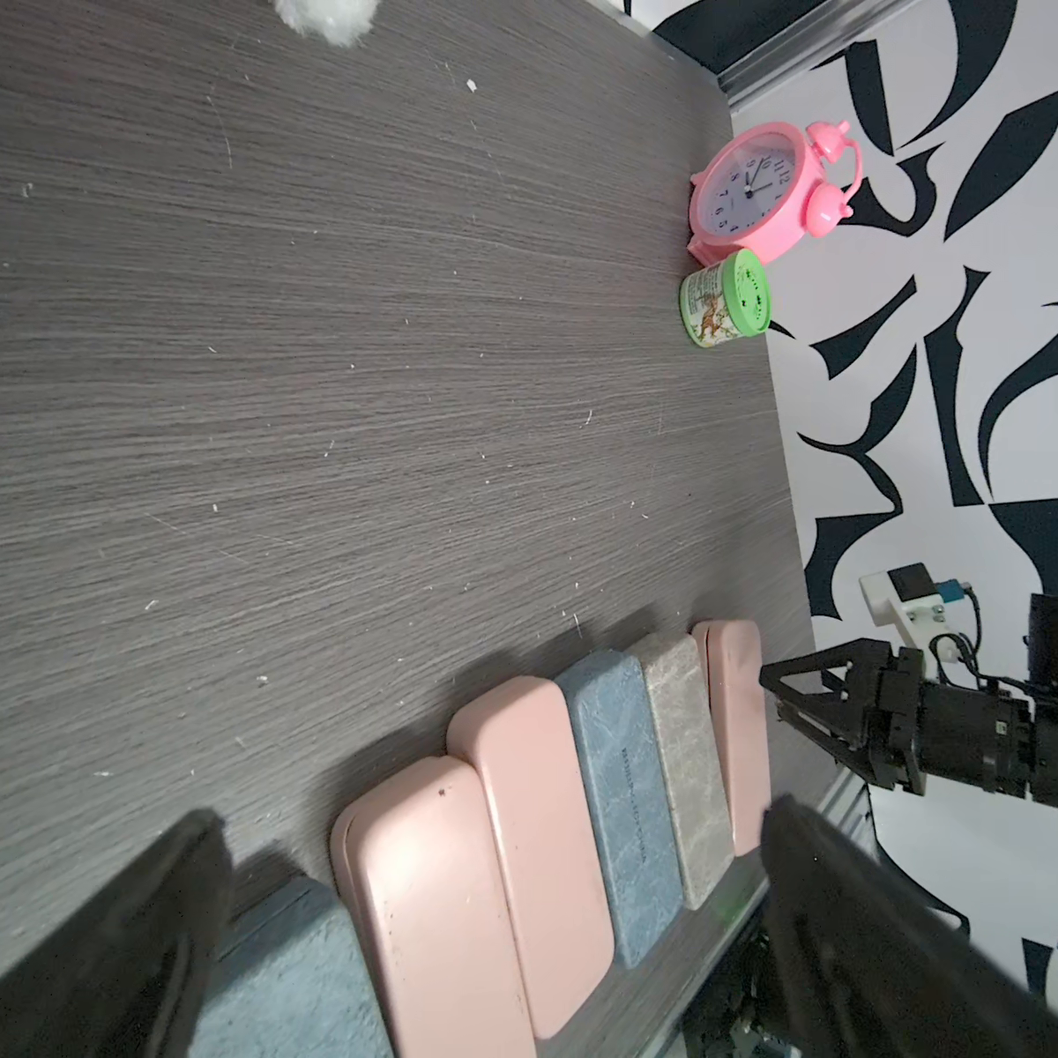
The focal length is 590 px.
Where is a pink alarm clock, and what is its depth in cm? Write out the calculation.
Pixel: (763, 196)
Opposite edges: (771, 123), (777, 256)
Span in the image = √((777 − 771)² + (256 − 123)²) = 133 px
Physical span ≈ 11.0 cm
Distance = focal length × physical span / span in the image = 590 × 11.0 / 133 = 48.8 cm
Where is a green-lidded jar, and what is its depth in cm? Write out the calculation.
Pixel: (722, 295)
Opposite edges: (680, 310), (768, 286)
Span in the image = √((768 − 680)² + (310 − 286)²) = 91 px
Physical span ≈ 7.7 cm
Distance = focal length × physical span / span in the image = 590 × 7.7 / 91 = 49.9 cm
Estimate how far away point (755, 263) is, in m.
0.512
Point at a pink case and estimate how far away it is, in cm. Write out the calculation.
Pixel: (510, 733)
Opposite edges: (496, 688), (588, 997)
Span in the image = √((588 − 496)² + (997 − 688)²) = 322 px
Physical span ≈ 16.6 cm
Distance = focal length × physical span / span in the image = 590 × 16.6 / 322 = 30.4 cm
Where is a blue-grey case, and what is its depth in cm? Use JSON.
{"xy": [605, 692], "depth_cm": 35.3}
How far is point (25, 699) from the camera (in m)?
0.199
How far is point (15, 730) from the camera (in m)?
0.197
